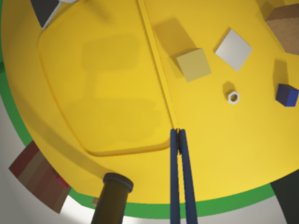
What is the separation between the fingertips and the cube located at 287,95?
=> Around 19.9 cm, I'd say.
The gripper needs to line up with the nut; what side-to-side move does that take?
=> It comes to 9.6 cm to the right.
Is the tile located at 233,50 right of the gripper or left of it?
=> Hmm, right.
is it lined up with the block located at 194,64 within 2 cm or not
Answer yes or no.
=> No
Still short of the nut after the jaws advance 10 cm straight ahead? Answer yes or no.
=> No
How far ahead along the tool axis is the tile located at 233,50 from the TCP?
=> Estimated 8.5 cm.
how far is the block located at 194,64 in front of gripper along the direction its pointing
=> Around 5.7 cm forward.
